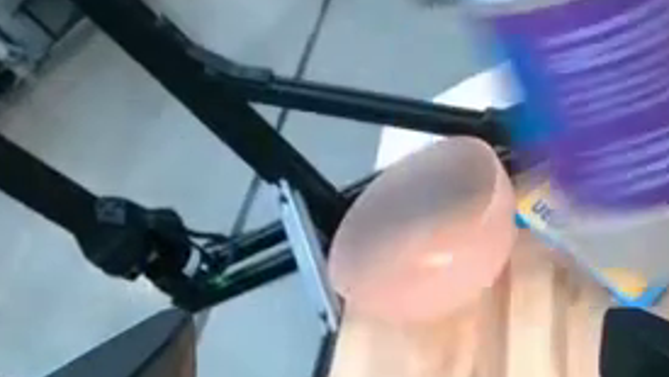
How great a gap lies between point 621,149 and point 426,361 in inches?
19.31

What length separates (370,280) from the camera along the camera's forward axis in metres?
0.67

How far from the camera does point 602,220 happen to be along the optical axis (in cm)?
16.3

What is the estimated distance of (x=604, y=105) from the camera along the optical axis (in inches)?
5.91

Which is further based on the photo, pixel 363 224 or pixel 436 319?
pixel 363 224

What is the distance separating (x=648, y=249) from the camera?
164 mm

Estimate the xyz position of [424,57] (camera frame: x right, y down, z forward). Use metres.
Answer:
(0.332, -0.487, 2.940)

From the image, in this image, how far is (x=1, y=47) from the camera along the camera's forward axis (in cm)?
551.3

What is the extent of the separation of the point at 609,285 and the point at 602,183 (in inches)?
15.62

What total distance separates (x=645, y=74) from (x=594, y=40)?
0.01 meters

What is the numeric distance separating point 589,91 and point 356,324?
584mm

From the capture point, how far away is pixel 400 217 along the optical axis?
0.71m

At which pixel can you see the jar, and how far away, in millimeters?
(609, 54), 145 millimeters

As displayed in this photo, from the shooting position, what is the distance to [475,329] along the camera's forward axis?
608 millimetres

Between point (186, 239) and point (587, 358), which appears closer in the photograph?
point (587, 358)

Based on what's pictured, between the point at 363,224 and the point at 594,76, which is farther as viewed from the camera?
the point at 363,224

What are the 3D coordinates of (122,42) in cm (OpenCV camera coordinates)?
(-18.2, -12.5, 67.0)

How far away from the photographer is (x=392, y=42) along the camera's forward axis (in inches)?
126.40
